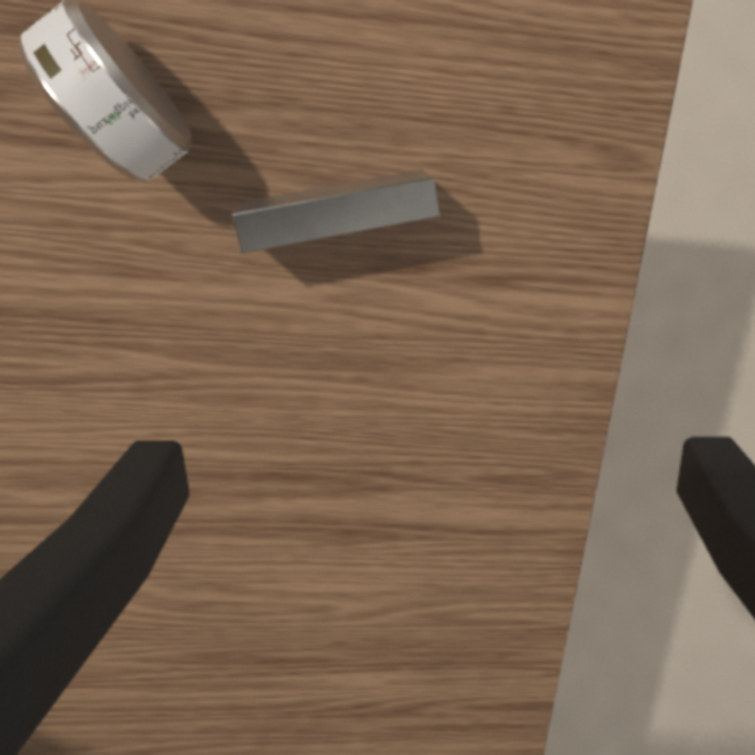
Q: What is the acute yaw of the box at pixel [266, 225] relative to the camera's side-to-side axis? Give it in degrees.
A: 11
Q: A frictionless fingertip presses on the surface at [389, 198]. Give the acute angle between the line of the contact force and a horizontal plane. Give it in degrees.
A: 90
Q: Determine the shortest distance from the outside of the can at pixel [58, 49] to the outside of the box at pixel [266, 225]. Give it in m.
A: 0.037
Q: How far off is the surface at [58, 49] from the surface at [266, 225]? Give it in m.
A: 0.121
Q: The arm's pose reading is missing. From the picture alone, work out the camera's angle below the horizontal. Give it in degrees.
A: 70
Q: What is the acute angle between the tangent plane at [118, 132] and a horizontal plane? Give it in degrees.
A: 28
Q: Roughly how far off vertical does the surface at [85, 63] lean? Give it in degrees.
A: 77
